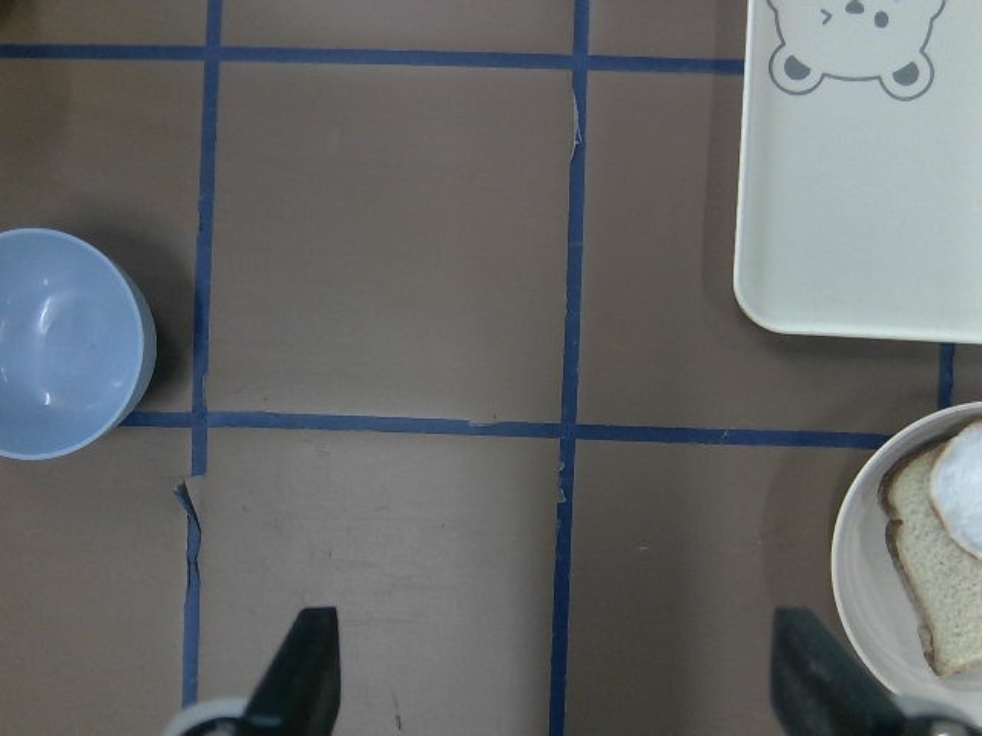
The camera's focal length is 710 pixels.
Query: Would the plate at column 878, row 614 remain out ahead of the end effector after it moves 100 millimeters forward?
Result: Yes.
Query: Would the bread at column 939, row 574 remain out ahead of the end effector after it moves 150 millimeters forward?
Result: Yes.
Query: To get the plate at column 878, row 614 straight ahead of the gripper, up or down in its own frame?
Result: To aim directly at the plate at column 878, row 614, the end effector must shift, in its own frame, down.
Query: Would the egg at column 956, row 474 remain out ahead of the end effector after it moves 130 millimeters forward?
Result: Yes.
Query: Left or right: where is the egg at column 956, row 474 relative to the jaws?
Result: Should be right.
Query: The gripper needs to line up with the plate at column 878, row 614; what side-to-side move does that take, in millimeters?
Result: For the plate at column 878, row 614: 231 millimeters right.
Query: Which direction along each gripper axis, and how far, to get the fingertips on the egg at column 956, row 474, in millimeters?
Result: The hand-frame displacement from the fingertips to the egg at column 956, row 474 is 270 millimeters right, 35 millimeters down and 270 millimeters forward.
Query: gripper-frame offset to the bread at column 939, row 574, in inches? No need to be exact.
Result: It's 10 inches right, 4 inches down and 11 inches forward in the gripper's frame.
